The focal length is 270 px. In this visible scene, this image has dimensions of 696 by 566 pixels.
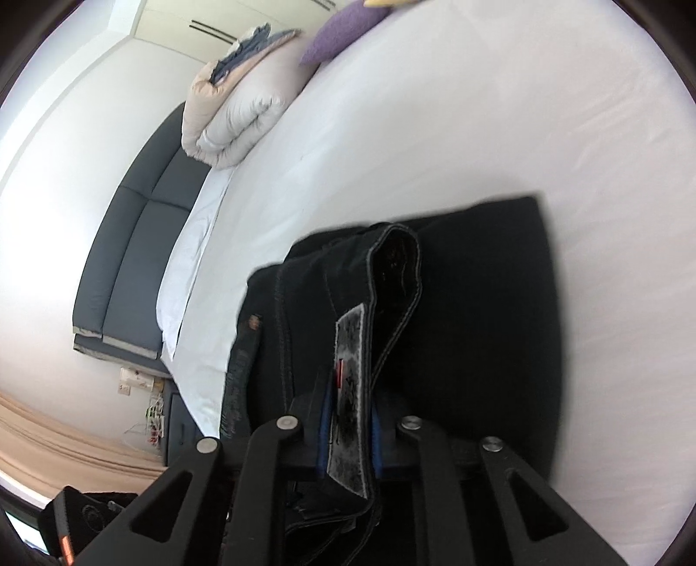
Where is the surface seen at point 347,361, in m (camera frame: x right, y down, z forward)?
(0.000, 0.023, 0.103)

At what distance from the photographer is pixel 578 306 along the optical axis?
0.07 meters

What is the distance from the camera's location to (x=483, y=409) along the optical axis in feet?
0.30

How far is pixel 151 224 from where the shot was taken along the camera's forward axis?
113.8 cm

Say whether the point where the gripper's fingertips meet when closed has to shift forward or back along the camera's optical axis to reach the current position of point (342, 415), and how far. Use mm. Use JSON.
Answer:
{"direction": "back", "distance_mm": 33}

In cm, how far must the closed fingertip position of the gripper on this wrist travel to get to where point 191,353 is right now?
64.0

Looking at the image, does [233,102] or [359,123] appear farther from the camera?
[233,102]

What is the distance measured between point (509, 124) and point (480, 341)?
0.444 feet

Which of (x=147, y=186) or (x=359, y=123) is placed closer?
(x=359, y=123)

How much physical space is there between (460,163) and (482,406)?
0.14 meters

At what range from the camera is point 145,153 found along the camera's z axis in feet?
3.53

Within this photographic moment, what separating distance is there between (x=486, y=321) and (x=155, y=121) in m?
2.29

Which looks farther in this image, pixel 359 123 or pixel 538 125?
pixel 359 123

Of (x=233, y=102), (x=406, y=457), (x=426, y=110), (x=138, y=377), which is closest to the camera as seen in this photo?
(x=406, y=457)

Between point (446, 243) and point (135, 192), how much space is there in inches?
66.23

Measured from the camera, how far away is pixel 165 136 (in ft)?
3.80

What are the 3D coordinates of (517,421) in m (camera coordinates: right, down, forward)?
(0.064, 0.045, 0.079)

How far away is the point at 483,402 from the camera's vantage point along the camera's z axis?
0.09 meters

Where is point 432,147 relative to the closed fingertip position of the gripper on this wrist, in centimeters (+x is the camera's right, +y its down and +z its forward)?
(6.0, -15.1, 3.7)

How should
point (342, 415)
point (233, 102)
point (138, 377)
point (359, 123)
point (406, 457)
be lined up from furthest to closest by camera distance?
point (138, 377), point (233, 102), point (359, 123), point (342, 415), point (406, 457)

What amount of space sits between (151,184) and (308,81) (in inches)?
43.25

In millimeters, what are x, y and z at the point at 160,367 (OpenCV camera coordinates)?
(-964, 328, 1094)

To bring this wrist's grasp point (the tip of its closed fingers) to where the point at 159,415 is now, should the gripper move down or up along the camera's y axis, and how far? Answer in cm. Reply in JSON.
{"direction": "down", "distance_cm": 63.3}

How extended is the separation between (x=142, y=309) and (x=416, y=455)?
1487mm

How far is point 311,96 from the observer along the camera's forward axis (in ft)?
1.73

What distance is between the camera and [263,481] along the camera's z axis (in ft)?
0.17

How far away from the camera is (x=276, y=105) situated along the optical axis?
655mm
